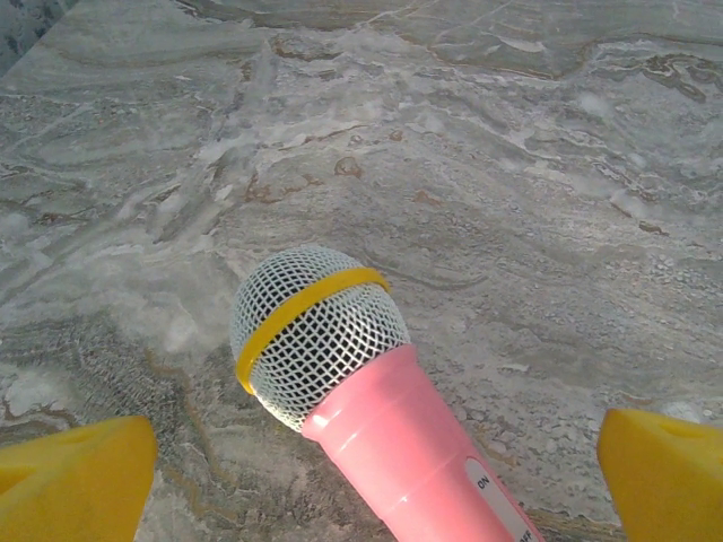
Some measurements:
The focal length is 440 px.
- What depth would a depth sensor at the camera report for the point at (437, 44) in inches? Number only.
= 11.3
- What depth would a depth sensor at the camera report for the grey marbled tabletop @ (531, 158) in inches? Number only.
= 8.6
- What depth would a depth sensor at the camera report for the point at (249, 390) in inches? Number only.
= 5.0
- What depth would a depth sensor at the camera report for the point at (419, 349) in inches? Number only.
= 6.4
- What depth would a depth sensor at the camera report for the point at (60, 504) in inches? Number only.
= 2.6
